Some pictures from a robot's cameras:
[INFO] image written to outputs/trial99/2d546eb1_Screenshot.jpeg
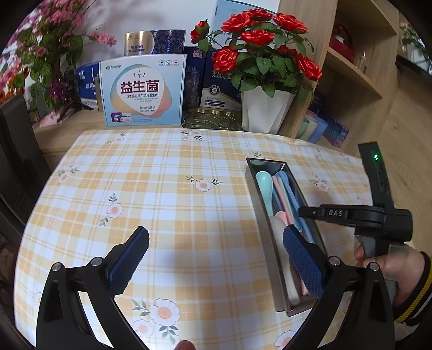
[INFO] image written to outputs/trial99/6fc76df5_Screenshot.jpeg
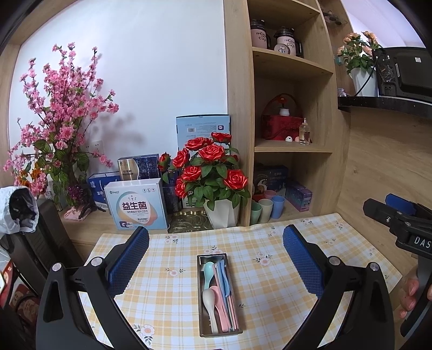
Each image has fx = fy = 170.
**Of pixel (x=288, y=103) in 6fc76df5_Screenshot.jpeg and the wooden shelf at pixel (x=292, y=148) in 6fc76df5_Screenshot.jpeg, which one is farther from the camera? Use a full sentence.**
Comparing pixel (x=288, y=103) in 6fc76df5_Screenshot.jpeg and the wooden shelf at pixel (x=292, y=148) in 6fc76df5_Screenshot.jpeg, the more distant object is pixel (x=288, y=103) in 6fc76df5_Screenshot.jpeg.

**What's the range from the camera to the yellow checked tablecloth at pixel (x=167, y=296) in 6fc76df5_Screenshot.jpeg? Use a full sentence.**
The depth of the yellow checked tablecloth at pixel (x=167, y=296) in 6fc76df5_Screenshot.jpeg is 382 millimetres.

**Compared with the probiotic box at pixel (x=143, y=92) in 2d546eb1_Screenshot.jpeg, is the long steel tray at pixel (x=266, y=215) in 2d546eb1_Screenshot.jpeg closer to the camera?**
Yes.

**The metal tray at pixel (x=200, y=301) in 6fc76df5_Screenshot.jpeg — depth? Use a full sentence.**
The range from the camera to the metal tray at pixel (x=200, y=301) in 6fc76df5_Screenshot.jpeg is 337 millimetres.

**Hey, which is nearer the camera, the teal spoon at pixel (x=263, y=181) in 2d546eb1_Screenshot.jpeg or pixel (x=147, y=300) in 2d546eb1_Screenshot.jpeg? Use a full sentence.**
Between the teal spoon at pixel (x=263, y=181) in 2d546eb1_Screenshot.jpeg and pixel (x=147, y=300) in 2d546eb1_Screenshot.jpeg, the lens is nearest to pixel (x=147, y=300) in 2d546eb1_Screenshot.jpeg.

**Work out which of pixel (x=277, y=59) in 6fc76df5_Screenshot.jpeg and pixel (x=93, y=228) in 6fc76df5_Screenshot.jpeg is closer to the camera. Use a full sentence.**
Between pixel (x=277, y=59) in 6fc76df5_Screenshot.jpeg and pixel (x=93, y=228) in 6fc76df5_Screenshot.jpeg, the lens is nearest to pixel (x=277, y=59) in 6fc76df5_Screenshot.jpeg.

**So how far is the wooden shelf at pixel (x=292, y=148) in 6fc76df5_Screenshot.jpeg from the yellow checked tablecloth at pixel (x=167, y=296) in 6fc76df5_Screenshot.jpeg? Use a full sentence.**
The distance of the wooden shelf at pixel (x=292, y=148) in 6fc76df5_Screenshot.jpeg from the yellow checked tablecloth at pixel (x=167, y=296) in 6fc76df5_Screenshot.jpeg is about 668 millimetres.

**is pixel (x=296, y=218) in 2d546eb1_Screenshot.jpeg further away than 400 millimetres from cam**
No.

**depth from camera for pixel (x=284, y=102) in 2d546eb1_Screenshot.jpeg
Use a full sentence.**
Pixel (x=284, y=102) in 2d546eb1_Screenshot.jpeg is at a depth of 404 millimetres.

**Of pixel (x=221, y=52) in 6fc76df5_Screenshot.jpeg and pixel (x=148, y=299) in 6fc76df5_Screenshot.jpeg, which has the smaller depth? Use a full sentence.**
Comparing how far pixel (x=221, y=52) in 6fc76df5_Screenshot.jpeg and pixel (x=148, y=299) in 6fc76df5_Screenshot.jpeg are from the camera, the nearer is pixel (x=148, y=299) in 6fc76df5_Screenshot.jpeg.

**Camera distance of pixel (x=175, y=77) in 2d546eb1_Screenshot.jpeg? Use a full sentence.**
Measured from the camera, pixel (x=175, y=77) in 2d546eb1_Screenshot.jpeg is 402 millimetres away.

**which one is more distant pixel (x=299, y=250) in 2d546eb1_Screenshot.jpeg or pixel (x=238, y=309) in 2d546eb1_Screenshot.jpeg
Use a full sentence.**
Between pixel (x=299, y=250) in 2d546eb1_Screenshot.jpeg and pixel (x=238, y=309) in 2d546eb1_Screenshot.jpeg, the more distant from the lens is pixel (x=238, y=309) in 2d546eb1_Screenshot.jpeg.

